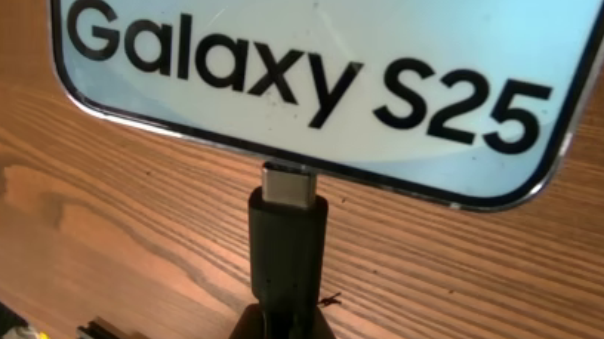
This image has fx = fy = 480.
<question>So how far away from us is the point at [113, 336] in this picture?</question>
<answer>493 millimeters</answer>
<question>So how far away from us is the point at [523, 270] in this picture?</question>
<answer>286 millimeters</answer>
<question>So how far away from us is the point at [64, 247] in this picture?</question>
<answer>528 millimeters</answer>
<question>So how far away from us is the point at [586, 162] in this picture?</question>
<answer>263 millimeters</answer>
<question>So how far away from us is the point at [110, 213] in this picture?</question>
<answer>478 millimeters</answer>
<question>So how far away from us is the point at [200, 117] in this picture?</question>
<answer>66 millimeters</answer>
